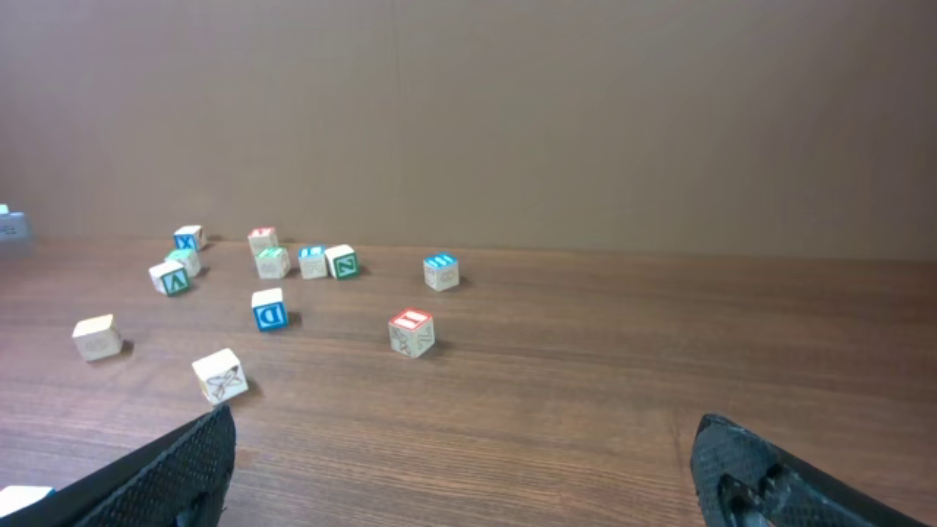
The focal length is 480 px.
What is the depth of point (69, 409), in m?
0.389
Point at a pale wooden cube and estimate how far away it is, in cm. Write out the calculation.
Location: (220, 372)
Edges: (211, 354), (230, 397)
Size in the image = sqrt((230 - 211)^2 + (397 - 354)^2) = 47 px
True size ≈ 3.8 cm
Distance from the camera = focal length * true size / size in the image = 480 * 3.8 / 47 = 38.8 cm
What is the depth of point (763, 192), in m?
0.539
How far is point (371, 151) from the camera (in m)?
0.614
